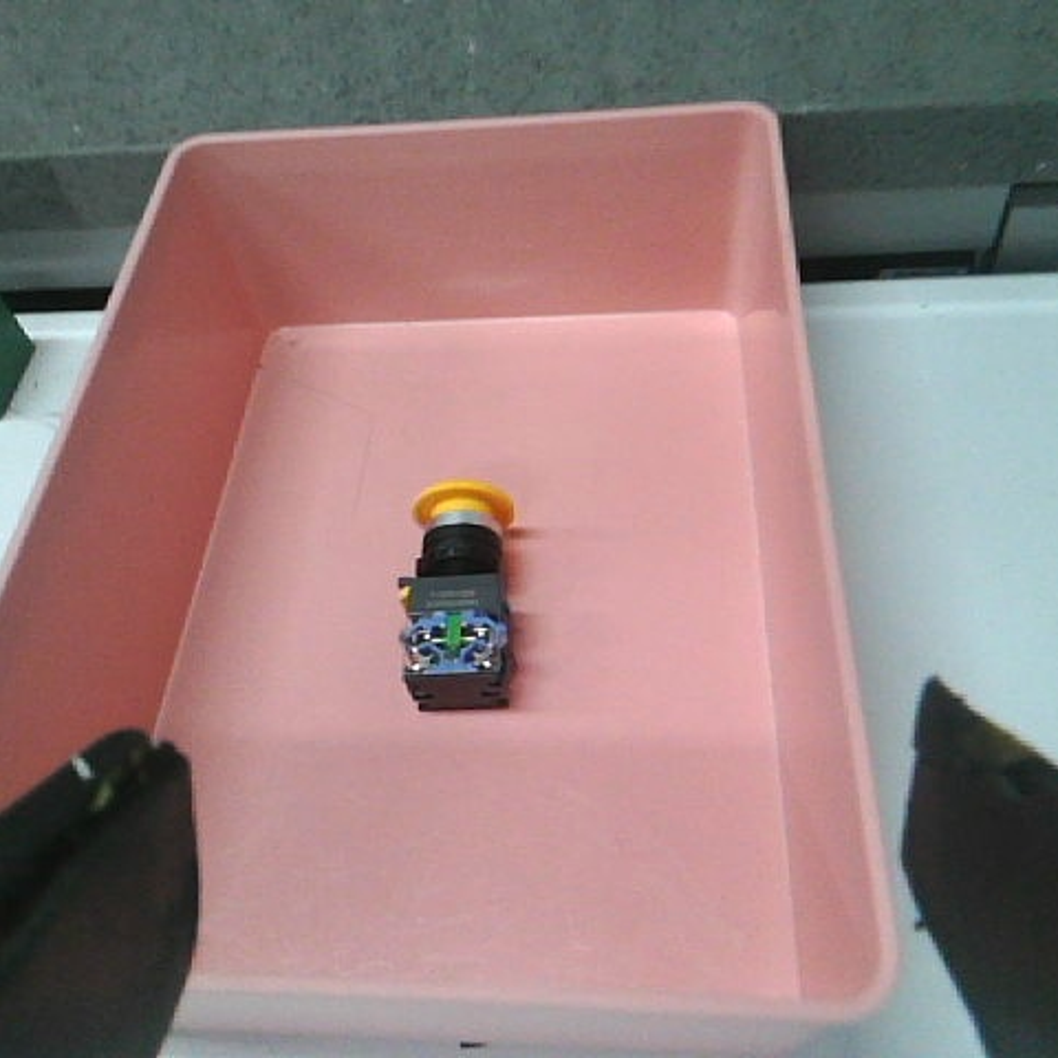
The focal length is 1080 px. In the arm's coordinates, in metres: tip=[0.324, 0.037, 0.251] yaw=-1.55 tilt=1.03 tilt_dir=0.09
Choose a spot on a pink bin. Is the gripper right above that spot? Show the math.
Pink bin: pixel (549, 307)
Where the gripper would land: below the image
Gap right in the image ~ -0.017 m
Gap up in the image ~ 0.324 m
Image right, in the arm's axes = (cos(yaw), sin(yaw)) = (cos(-1.55), sin(-1.55)) = (0.021, -1.000)
Image up, in the arm's axes = (-sin(yaw), cos(yaw)) = (1.000, 0.021)
Move = gap right * image right + gap up * image up = -0.017 * (0.021, -1.000) + 0.324 * (1.000, 0.021) = (0.324, 0.024) m
Goal = tip + move = (0.324, 0.037) + (0.324, 0.024) = (0.648, 0.061) m
Distance to move = sqrt(0.324**2 + 0.024**2) = 0.325 m
Lined up (within 0.02 m)? 0.325 >= 0.02, so no
